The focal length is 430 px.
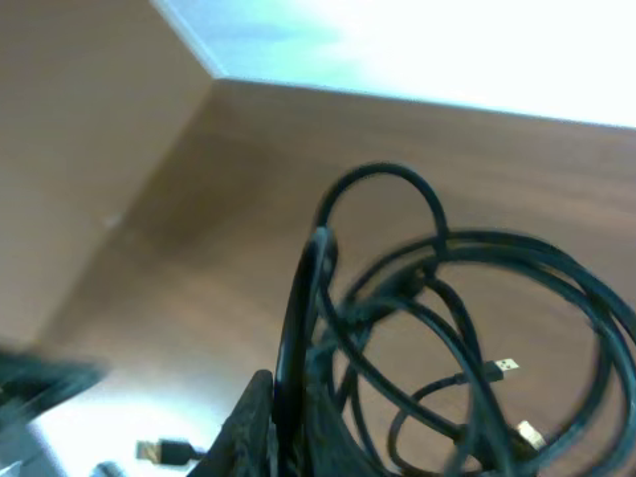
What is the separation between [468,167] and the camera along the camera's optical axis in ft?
2.044

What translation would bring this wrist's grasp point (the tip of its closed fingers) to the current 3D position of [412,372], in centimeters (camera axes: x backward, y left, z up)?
(-42.8, -11.9, -12.7)

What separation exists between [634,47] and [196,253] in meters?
0.663

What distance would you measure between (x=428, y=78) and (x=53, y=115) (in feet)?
2.178

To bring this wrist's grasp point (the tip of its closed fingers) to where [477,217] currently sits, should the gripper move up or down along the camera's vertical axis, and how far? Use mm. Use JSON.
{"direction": "up", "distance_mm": 62}

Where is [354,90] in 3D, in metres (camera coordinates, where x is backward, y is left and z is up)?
(-0.779, -0.065, 0.267)

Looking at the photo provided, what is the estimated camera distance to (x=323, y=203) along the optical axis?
2.264ft

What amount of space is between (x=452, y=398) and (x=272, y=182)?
1.501 feet

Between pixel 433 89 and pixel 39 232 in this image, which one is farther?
pixel 39 232

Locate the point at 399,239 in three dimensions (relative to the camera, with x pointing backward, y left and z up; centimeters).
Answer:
(-61.3, -11.3, -0.1)

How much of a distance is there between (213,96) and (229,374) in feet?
2.118

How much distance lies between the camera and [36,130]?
0.745 metres

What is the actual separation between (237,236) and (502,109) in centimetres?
45.9

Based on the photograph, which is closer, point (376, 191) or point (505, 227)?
point (505, 227)

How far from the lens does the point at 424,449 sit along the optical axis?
18.86 inches

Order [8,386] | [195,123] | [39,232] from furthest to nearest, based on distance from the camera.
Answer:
[195,123] > [39,232] > [8,386]

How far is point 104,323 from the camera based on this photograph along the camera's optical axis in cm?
77.3

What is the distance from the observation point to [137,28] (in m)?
0.832

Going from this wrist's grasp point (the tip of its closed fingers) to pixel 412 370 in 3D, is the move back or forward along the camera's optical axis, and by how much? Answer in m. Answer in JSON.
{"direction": "forward", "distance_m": 0.430}

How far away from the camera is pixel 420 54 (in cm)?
62.2

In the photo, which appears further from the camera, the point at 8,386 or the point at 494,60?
the point at 494,60

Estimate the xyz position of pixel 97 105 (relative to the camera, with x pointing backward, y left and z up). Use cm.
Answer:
(-81.7, 43.5, 26.3)

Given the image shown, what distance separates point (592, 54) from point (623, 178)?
0.150 m

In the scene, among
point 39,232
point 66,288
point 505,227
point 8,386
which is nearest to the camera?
point 8,386

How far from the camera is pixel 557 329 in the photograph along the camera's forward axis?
1.590 ft

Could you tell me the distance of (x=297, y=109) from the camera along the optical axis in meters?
0.833

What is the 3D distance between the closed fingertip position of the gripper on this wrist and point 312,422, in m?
0.022
